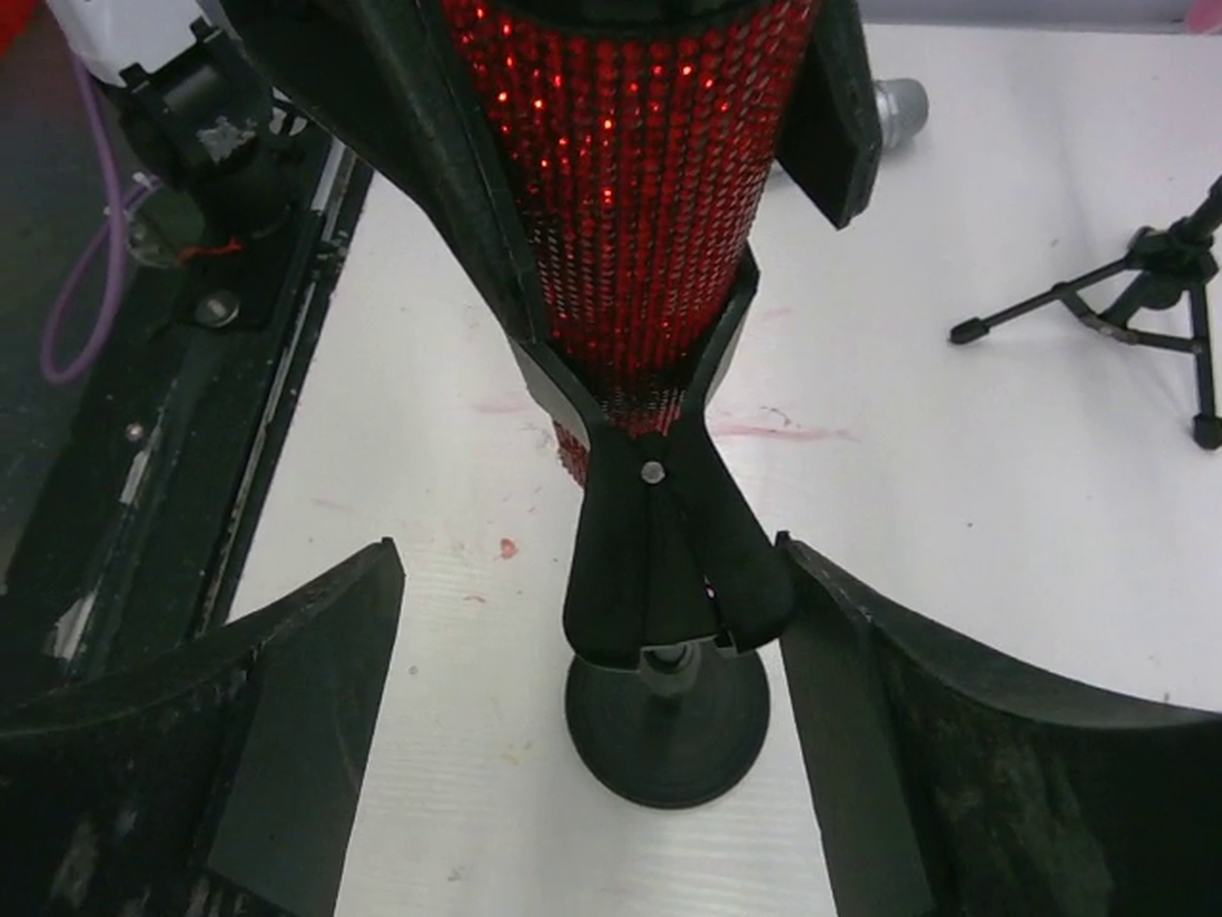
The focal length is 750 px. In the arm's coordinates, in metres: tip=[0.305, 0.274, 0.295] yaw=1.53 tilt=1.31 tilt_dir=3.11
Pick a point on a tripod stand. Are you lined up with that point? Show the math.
Tripod stand: pixel (1173, 258)
Where the gripper would land, going straight down: (585, 561)
Error right in the image ≈ 0.304 m
Error up in the image ≈ 0.223 m
Image right, in the arm's axes = (cos(yaw), sin(yaw)) = (cos(1.53), sin(1.53)) = (0.041, 0.999)
Image up, in the arm's axes = (-sin(yaw), cos(yaw)) = (-0.999, 0.041)
Move = error right × image right + error up × image up = 0.304 × (0.041, 0.999) + 0.223 × (-0.999, 0.041) = (-0.210, 0.313) m
New position = tip + move = (0.305, 0.274) + (-0.210, 0.313) = (0.095, 0.587) m
Distance to move = √((-0.210)² + 0.313²) = 0.377 m
Lined up (within 0.02 m)? 0.377 ≥ 0.02, so no
